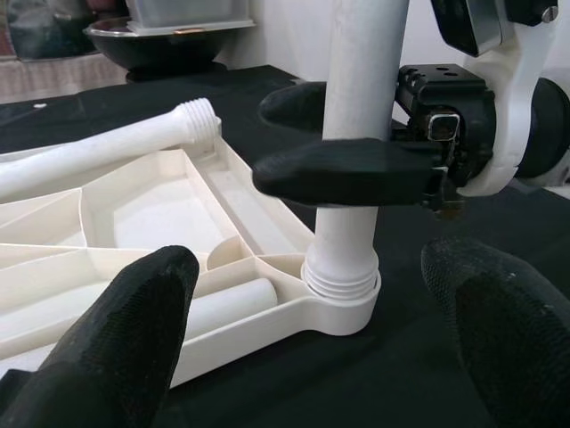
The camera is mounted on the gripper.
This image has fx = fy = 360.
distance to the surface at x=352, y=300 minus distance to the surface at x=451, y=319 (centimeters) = 16
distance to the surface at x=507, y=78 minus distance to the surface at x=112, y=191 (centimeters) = -23
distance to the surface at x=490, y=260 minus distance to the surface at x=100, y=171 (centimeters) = -31
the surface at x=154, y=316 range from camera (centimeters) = 7
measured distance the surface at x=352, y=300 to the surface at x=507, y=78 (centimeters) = 15
